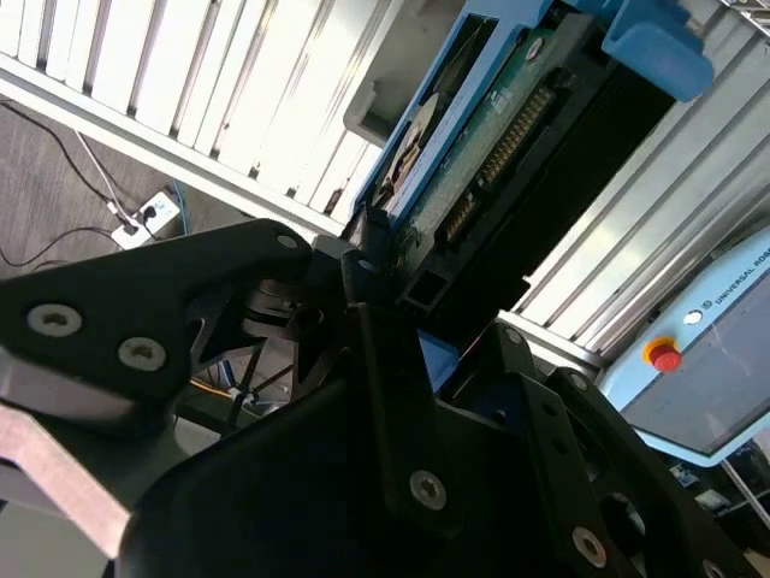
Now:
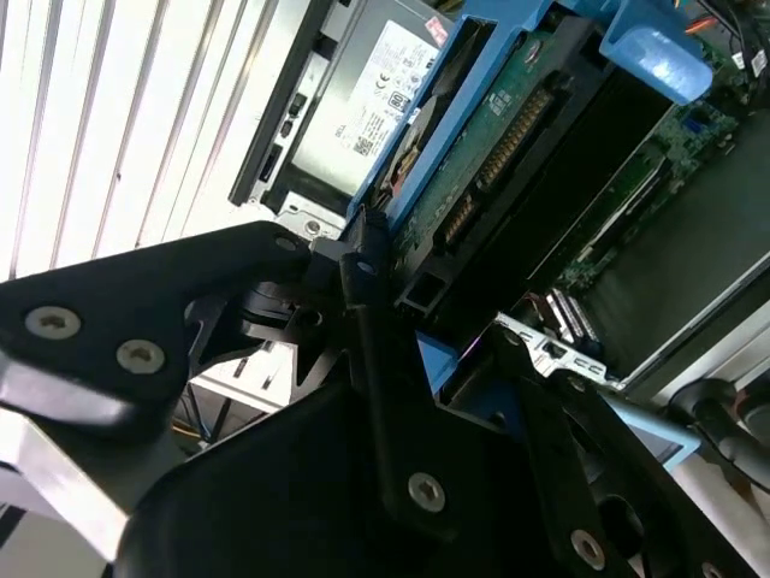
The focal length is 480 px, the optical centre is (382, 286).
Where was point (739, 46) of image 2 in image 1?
out of view
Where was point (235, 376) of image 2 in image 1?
[325, 213]
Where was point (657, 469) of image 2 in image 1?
on the gripper
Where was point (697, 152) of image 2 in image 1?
out of view
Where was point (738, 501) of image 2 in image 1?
out of view
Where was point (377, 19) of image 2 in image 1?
out of view
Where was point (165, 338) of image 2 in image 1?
on the gripper
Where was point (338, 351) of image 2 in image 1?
on the gripper
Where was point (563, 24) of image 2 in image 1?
on the gripper
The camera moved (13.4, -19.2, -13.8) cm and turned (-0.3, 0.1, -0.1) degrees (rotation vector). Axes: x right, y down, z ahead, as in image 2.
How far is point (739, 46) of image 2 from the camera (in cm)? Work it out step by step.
Same point in image 1: out of view, so can't triangulate
Depth ≈ 34.6 cm
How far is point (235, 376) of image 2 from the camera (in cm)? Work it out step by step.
Same point in image 1: (325, 213)
Lens distortion: small
Corrected for the turn = (325, 213) rotated by (0.3, -0.1, 0.1) degrees = (324, 210)
Shift in y = 210 - 376 = -166 px
Pixels from centre = 210 - 286 = -76 px
Depth = (focal length · move down - pixels from centre · move ahead) / shift = (480 · (-19.2) - (-76) · (-13.8)) / (-166) = (-9216 - 1048.8) / (-166) = -10264.8 / (-166) = 61.8 cm
